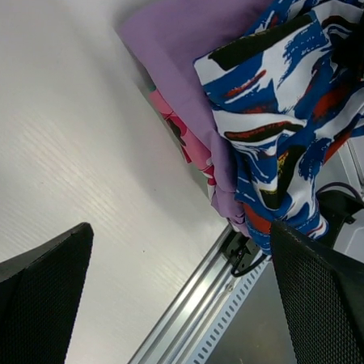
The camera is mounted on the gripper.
Give me the depth of the pink printed garment at (189, 146).
35.9 cm
Pixel (297, 68) is how far from the camera?
30.9 cm
does pixel (149, 175) sit closer to the lens than the trousers at (282, 114) does
Return a boolean.
false
how far away is the trousers at (282, 114) from pixel (258, 361)
50.6 cm
Need to know how much deeper pixel (258, 361) is than pixel (94, 207).
23.4 cm
So how far away from us is pixel (346, 280) in this picture?
8.0 cm
